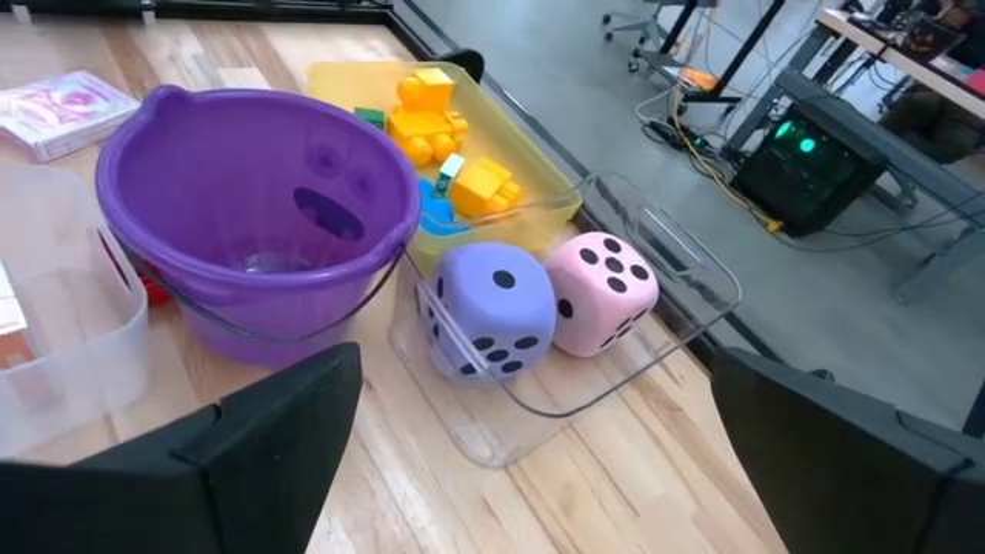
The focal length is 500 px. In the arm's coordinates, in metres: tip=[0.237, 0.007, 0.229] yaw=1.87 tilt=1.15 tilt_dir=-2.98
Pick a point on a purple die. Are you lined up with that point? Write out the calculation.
Purple die: pixel (490, 282)
Going straight down, the gripper lands: below the picture
Gap right in the picture ~ 0.035 m
Gap up in the picture ~ 0.181 m
Picture right, in the arm's axes = (cos(yaw), sin(yaw)) = (cos(1.87), sin(1.87)) = (-0.295, 0.956)
Picture up, in the arm's axes = (-sin(yaw), cos(yaw)) = (-0.956, -0.295)
Move = gap right * picture right + gap up * picture up = 0.035 * (-0.295, 0.956) + 0.181 * (-0.956, -0.295) = (-0.183, -0.020) m
New position = tip + move = (0.237, 0.007) + (-0.183, -0.020) = (0.054, -0.013) m
Distance to move = sqrt((-0.183)**2 + (-0.020)**2) = 0.184 m
Lined up (within 0.02 m)? 0.184 >= 0.02, so no
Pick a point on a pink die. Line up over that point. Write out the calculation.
Pink die: pixel (604, 279)
Going straight down, the gripper lands: below the picture
Gap right in the picture ~ 0.130 m
Gap up in the picture ~ 0.213 m
Picture right, in the arm's axes = (cos(yaw), sin(yaw)) = (cos(1.87), sin(1.87)) = (-0.295, 0.956)
Picture up, in the arm's axes = (-sin(yaw), cos(yaw)) = (-0.956, -0.295)
Move = gap right * picture right + gap up * picture up = 0.130 * (-0.295, 0.956) + 0.213 * (-0.956, -0.295) = (-0.242, 0.061) m
New position = tip + move = (0.237, 0.007) + (-0.242, 0.061) = (-0.005, 0.068) m
Distance to move = sqrt((-0.242)**2 + 0.061**2) = 0.250 m
Lined up before moving (within 0.02 m)? 0.250 >= 0.02, so no
